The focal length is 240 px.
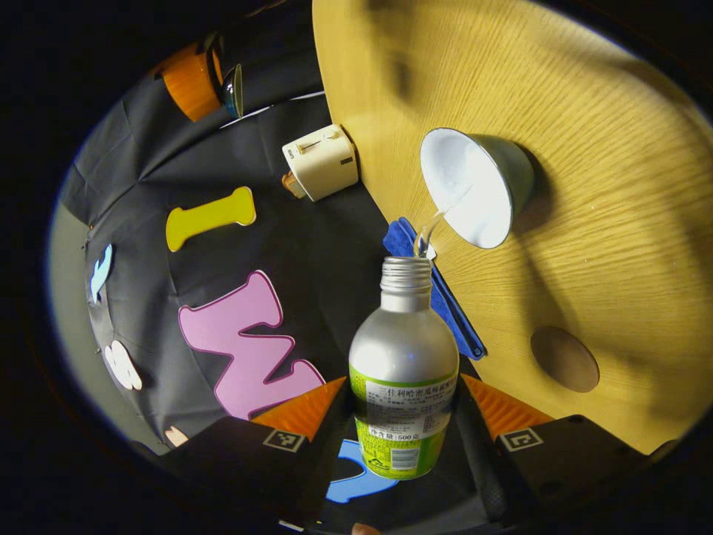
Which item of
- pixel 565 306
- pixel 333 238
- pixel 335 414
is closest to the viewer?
pixel 335 414

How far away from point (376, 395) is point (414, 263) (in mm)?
78

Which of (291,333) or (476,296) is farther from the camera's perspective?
(291,333)

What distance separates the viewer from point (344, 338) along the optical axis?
485 millimetres

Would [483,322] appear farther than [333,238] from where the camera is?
No

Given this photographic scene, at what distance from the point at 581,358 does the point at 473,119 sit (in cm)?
24.8

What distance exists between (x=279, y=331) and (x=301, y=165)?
0.398 meters

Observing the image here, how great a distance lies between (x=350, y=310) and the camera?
504 millimetres

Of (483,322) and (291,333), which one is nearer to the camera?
(483,322)

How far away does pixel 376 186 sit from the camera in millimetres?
484

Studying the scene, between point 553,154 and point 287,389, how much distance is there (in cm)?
57.2

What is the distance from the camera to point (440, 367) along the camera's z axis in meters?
0.099

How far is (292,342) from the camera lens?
0.467m

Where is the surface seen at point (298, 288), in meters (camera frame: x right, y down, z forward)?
(-0.129, 0.052, 0.510)

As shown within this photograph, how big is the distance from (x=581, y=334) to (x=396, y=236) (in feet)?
1.230

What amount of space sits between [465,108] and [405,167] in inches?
6.69

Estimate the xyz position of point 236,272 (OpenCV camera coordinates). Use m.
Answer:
(-0.285, 0.011, 0.511)

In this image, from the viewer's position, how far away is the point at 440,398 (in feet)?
0.325

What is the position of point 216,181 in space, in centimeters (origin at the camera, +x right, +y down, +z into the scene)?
(-40.6, -26.5, 54.3)

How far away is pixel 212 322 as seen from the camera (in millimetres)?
468

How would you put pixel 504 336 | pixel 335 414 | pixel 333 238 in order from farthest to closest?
pixel 333 238 > pixel 504 336 > pixel 335 414

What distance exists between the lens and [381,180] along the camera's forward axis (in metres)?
0.428

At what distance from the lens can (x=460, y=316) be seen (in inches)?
14.74
